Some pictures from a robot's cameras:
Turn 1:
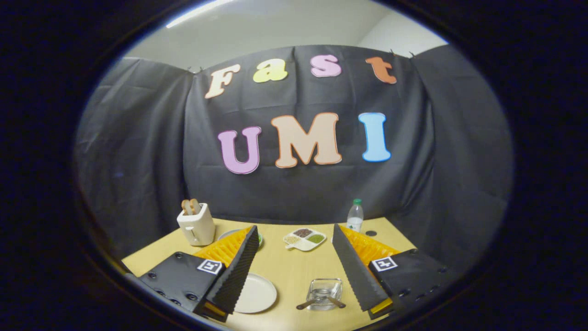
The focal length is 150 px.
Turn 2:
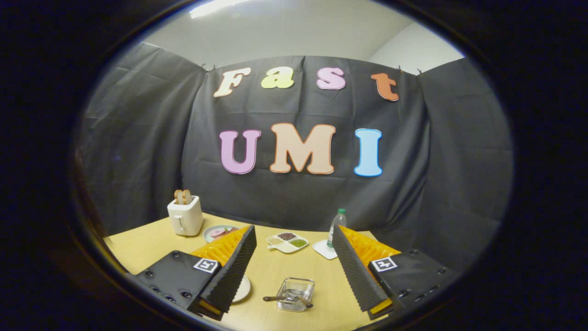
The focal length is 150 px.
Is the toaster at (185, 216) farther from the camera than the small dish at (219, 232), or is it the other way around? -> the small dish
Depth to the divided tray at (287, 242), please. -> 61.5 cm
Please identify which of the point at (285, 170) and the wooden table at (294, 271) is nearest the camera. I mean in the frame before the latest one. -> the wooden table at (294, 271)
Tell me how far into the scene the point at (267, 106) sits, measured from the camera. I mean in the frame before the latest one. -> 68.9 cm
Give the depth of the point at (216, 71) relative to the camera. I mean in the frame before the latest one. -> 68.9 cm
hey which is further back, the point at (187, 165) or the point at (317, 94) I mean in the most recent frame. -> the point at (187, 165)
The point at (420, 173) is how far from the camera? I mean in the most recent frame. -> 65.7 cm
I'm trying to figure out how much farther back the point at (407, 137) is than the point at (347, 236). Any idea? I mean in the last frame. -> 54.0 cm
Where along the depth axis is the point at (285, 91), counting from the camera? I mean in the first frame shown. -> 65.9 cm
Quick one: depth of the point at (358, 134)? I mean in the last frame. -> 70.4 cm
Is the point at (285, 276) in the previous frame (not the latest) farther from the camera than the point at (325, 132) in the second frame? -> no
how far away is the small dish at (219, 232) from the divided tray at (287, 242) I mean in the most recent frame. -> 33.3 cm
